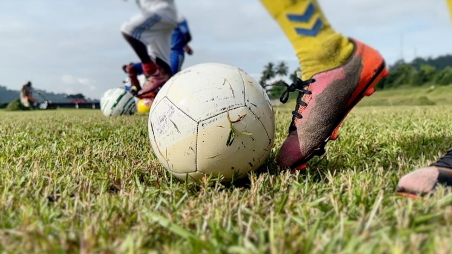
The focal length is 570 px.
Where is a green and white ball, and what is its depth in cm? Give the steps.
Pixel: (118, 102)
Endpoints: (100, 102), (135, 103)
Span in the image = √((135 - 100)² + (103 - 102)²) = 35 px
Physical span ≈ 21.5 cm
Distance from the camera = focal length × physical span / span in the image = 570 × 21.5 / 35 = 350.1 cm
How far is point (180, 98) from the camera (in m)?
1.509
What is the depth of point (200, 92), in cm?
149.7
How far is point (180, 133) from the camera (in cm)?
149.0
